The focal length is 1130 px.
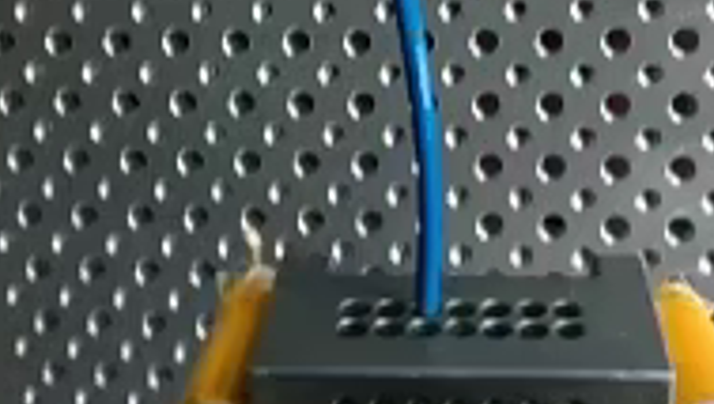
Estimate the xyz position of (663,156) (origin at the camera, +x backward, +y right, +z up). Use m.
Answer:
(-0.345, 0.094, 0.014)

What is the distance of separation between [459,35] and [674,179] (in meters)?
0.08

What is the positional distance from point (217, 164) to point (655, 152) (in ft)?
0.47

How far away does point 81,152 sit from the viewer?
0.40m

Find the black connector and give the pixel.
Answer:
(462,349)

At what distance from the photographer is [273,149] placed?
0.37m

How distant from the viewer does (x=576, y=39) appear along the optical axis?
1.109ft

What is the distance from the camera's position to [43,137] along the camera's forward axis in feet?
1.29

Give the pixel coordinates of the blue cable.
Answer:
[406, 9]

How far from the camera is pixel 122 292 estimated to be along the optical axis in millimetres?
410

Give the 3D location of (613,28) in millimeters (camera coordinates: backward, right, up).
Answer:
(-334, 77, 52)

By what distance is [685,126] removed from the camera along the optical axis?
1.114 ft

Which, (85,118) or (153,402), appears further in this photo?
(153,402)

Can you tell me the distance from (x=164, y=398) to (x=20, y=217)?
0.268 ft

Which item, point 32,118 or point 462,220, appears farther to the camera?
point 32,118

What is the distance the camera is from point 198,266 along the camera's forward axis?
1.306ft

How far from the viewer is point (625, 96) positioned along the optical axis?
344mm

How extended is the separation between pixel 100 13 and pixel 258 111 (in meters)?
0.06
